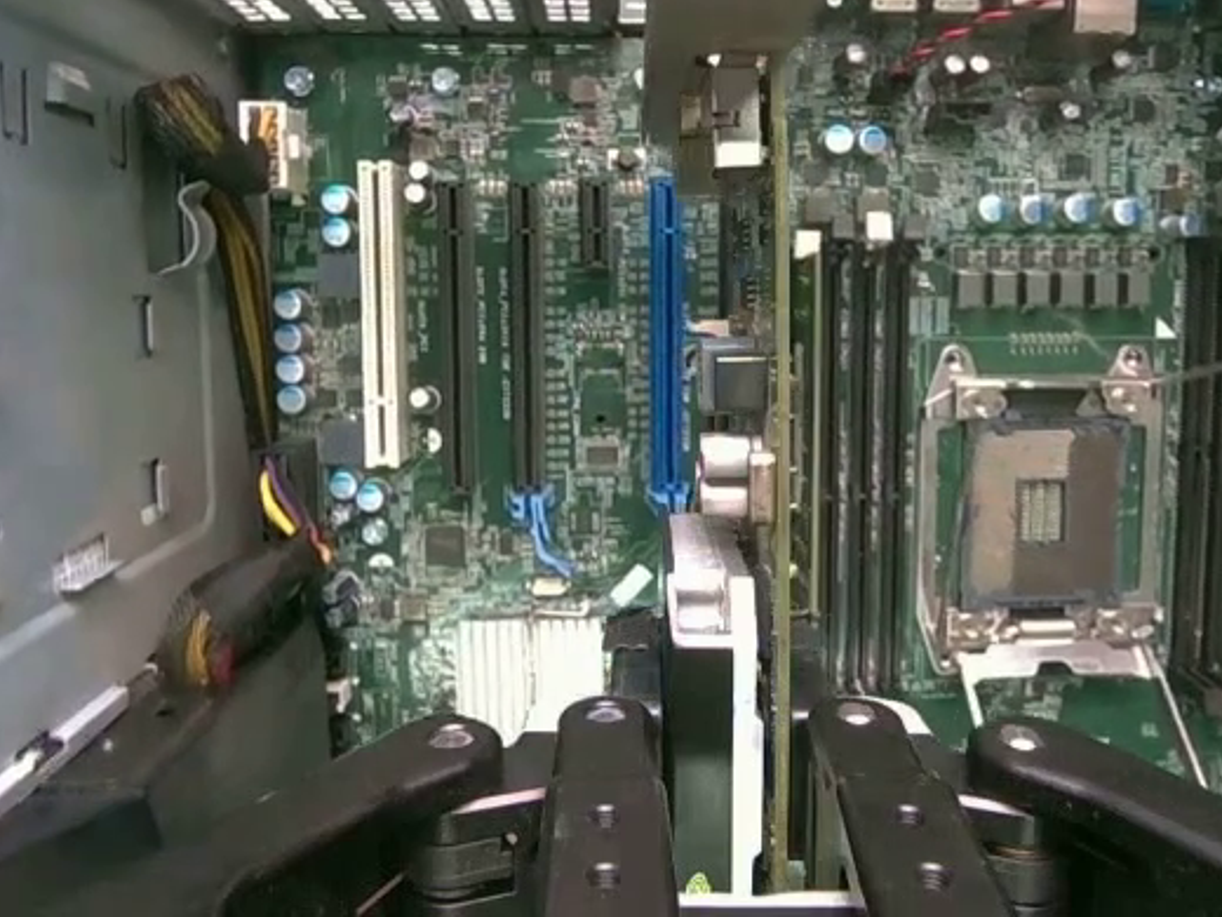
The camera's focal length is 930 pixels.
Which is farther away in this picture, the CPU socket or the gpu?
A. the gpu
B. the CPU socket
B.
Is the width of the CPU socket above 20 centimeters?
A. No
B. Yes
A.
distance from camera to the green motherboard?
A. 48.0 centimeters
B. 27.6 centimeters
B.
